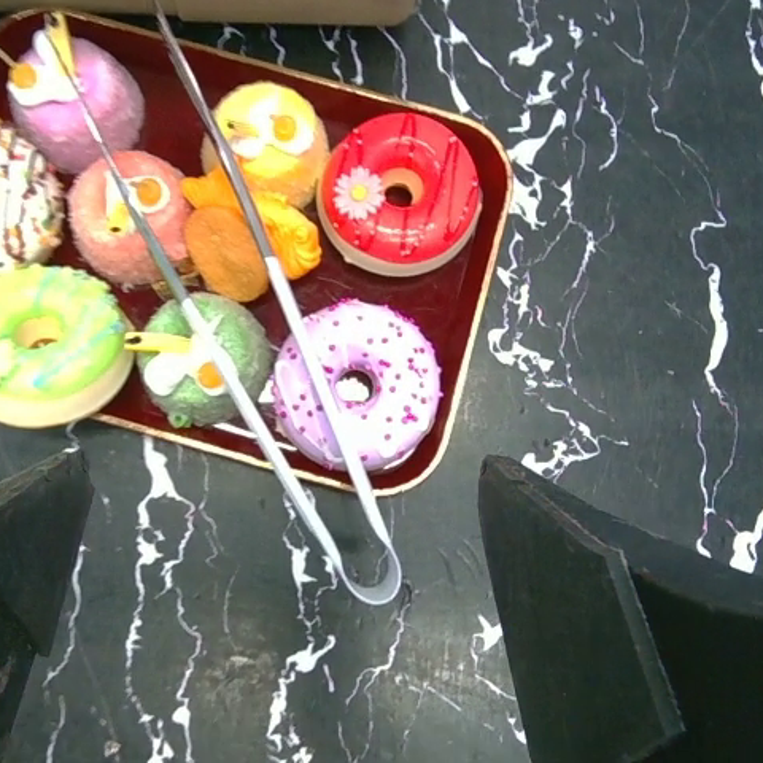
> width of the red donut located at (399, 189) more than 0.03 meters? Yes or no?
yes
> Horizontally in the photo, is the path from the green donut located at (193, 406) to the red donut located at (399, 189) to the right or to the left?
right
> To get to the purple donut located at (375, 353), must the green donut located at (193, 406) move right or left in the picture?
right
